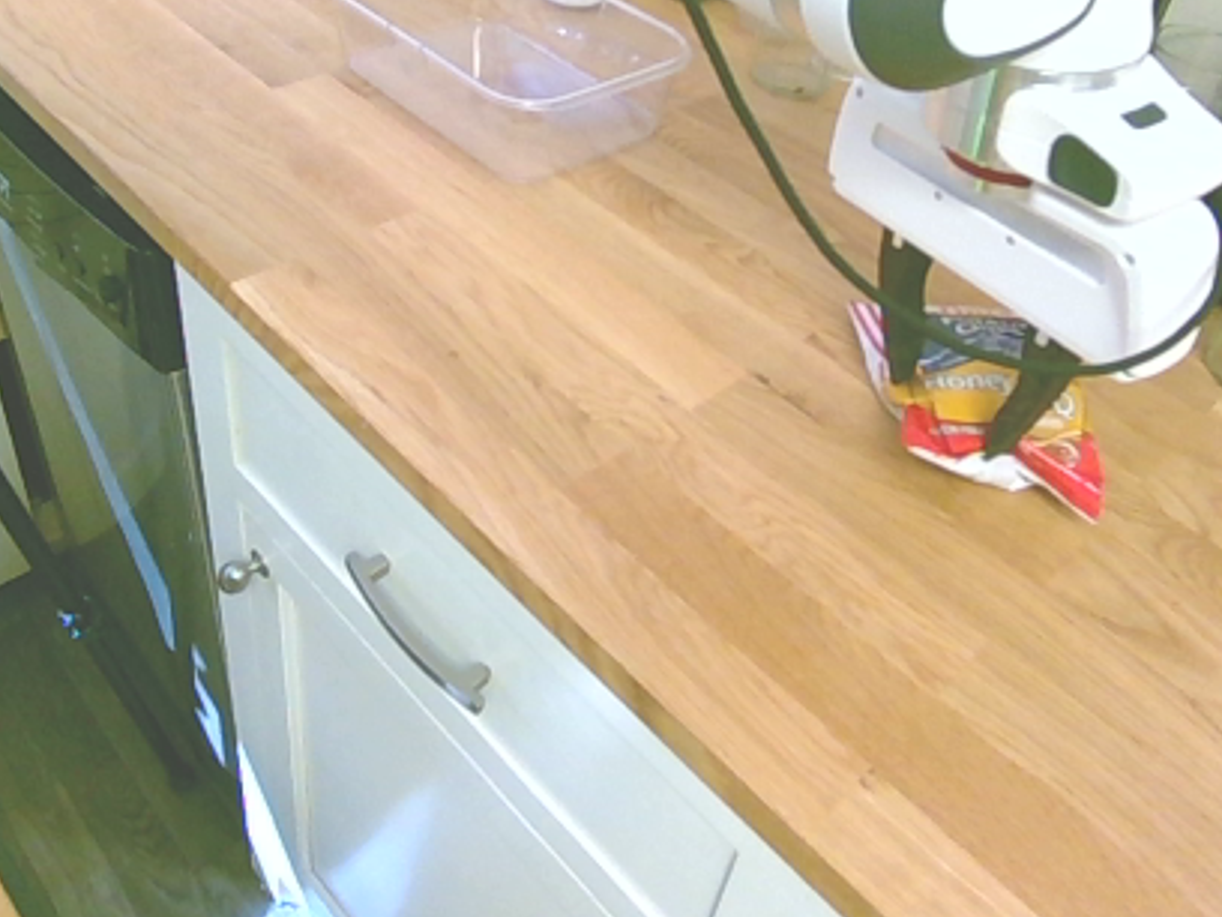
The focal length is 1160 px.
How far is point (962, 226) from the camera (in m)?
0.543
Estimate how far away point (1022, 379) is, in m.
0.550
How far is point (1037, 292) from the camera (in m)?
0.515
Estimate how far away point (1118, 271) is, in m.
0.472
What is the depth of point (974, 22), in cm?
39.3
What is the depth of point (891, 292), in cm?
61.5
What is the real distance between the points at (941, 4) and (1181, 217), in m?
0.158
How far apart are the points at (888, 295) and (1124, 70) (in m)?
0.188
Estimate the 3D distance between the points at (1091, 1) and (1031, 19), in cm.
2.9
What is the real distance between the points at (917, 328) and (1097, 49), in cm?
21.2
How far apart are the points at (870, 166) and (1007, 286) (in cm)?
9.7
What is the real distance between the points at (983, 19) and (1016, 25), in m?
0.016
